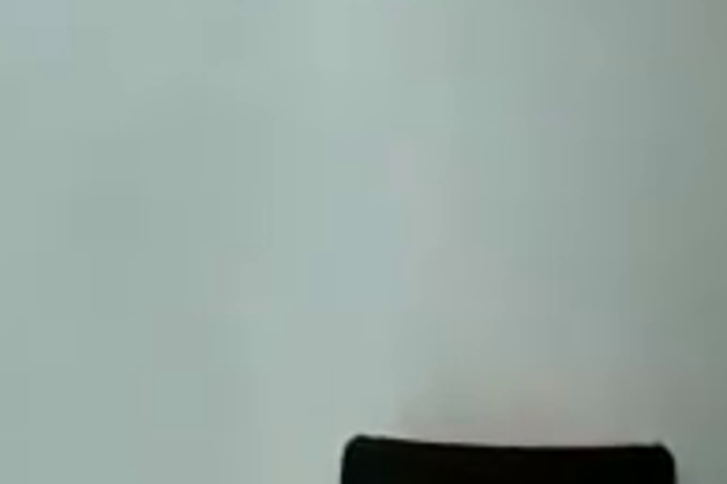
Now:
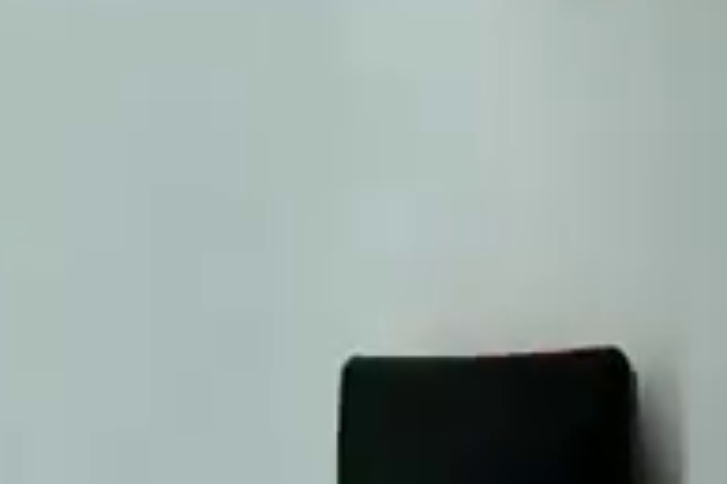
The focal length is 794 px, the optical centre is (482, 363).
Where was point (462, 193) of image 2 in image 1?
[428, 220]
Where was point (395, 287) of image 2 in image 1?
[353, 330]
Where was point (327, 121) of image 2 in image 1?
[266, 135]
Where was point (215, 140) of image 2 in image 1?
[133, 156]
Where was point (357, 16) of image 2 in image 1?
[298, 14]
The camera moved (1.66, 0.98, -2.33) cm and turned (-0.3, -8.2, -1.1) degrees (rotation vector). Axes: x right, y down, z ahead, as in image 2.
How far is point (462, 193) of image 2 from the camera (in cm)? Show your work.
Match in image 1: (428, 220)
Lens distortion: small
Corrected for the turn = (428, 220) rotated by (0.3, 8.2, 1.1) degrees = (545, 216)
Shift in x = 545 - 462 = 83 px
Pixels from centre = 545 - 482 = 63 px
Depth = (focal length × move right - pixels from centre × move ahead) / shift = (794 × 1.66 - 63 × (-2.33)) / 83 = (1318.04 - (-146.79)) / 83 = 1464.83 / 83 = 17.6 cm
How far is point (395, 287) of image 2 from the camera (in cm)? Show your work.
Match in image 1: (353, 330)
Lens distortion: small
Corrected for the turn = (353, 330) rotated by (0.3, 8.2, 1.1) degrees = (468, 325)
Shift in x = 468 - 395 = 73 px
Pixels from centre = 468 - 482 = -14 px
Depth = (focal length × move right - pixels from centre × move ahead) / shift = (794 × 1.66 - (-14) × (-2.33)) / 73 = (1318.04 - 32.62) / 73 = 1285.42 / 73 = 17.6 cm
